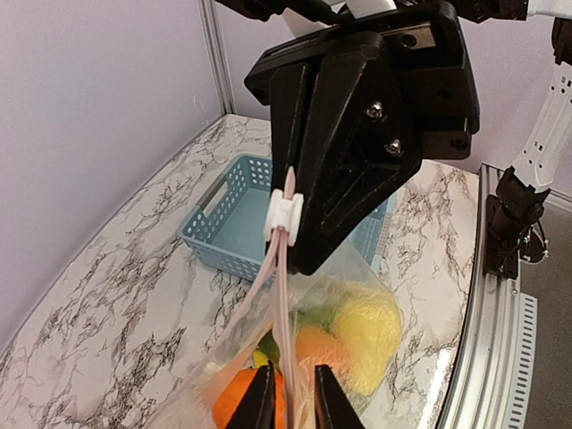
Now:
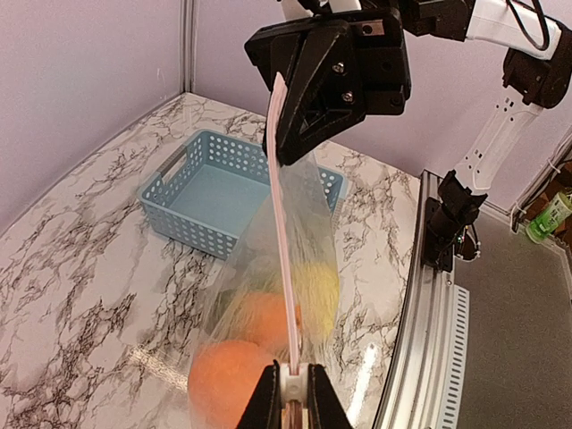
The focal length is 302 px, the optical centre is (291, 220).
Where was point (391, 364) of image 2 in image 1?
[448, 388]
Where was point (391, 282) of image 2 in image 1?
[451, 298]
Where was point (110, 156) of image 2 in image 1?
[156, 190]
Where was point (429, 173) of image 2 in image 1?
[488, 167]
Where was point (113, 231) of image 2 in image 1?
[163, 265]
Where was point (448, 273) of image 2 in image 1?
[513, 281]
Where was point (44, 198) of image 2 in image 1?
[96, 238]
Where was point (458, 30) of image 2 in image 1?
moved
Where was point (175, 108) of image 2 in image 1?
[218, 132]
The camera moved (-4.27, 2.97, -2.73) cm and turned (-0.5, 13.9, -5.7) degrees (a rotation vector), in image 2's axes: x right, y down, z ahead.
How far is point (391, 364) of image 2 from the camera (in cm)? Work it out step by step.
Match in image 1: (448, 388)
Lens distortion: too large to triangulate
Depth by eye: about 39.3 cm
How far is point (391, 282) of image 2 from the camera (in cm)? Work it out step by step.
Match in image 1: (451, 298)
Lens distortion: too large to triangulate
Depth by eye: about 49.1 cm
